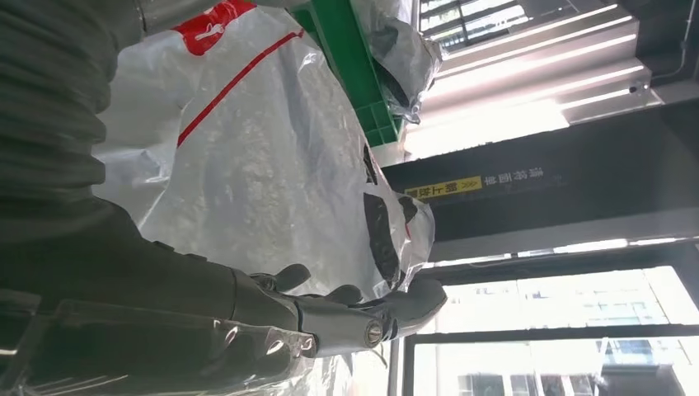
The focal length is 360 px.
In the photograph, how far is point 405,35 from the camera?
1.937 feet

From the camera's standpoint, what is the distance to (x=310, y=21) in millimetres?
577
